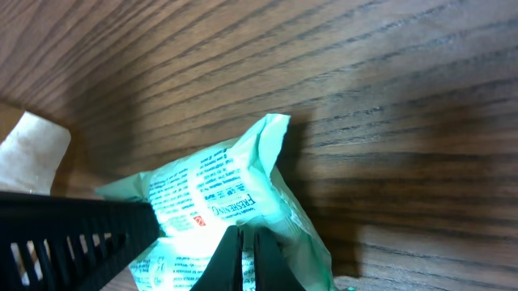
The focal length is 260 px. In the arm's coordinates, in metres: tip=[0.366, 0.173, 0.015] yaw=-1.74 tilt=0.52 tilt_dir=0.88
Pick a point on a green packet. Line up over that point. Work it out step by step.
Green packet: at (218, 189)
Where the gripper would land: (256, 240)
Error right in the picture ≈ -0.012 m
Error up in the picture ≈ 0.019 m
Picture right, in the arm's axes = (cos(yaw), sin(yaw)) = (cos(-1.74), sin(-1.74)) = (-0.168, -0.986)
Picture up, in the arm's axes = (-sin(yaw), cos(yaw)) = (0.986, -0.168)
Move = error right × picture right + error up × picture up = -0.012 × (-0.168, -0.986) + 0.019 × (0.986, -0.168) = (0.021, 0.009) m
Target = tip + move = (0.366, 0.173) + (0.021, 0.009) = (0.387, 0.182) m
Distance to move = √(0.021² + 0.009²) = 0.023 m
Lined up before moving (within 0.02 m)? 0.023 ≥ 0.02, so no
